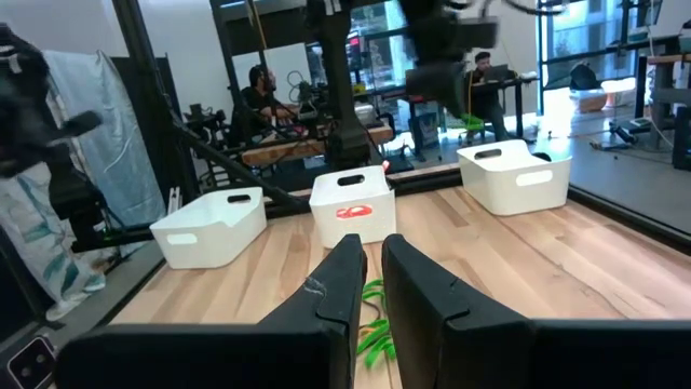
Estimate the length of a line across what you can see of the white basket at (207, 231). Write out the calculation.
Real size ~ 19.5 cm
Edges: (165, 255), (263, 204)
Size in the image = sqrt((263 - 165)**2 + (255 - 204)**2) = 110 px
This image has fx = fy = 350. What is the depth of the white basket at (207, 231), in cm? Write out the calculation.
Depth = focal length * real size / size in the image = 350 * 19.5 / 110 = 62.0 cm
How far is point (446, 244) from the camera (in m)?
0.524
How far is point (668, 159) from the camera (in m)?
2.692
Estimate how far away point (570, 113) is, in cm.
397.0
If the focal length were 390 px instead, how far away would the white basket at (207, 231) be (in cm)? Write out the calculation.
Depth = focal length * real size / size in the image = 390 * 19.5 / 110 = 69.1 cm
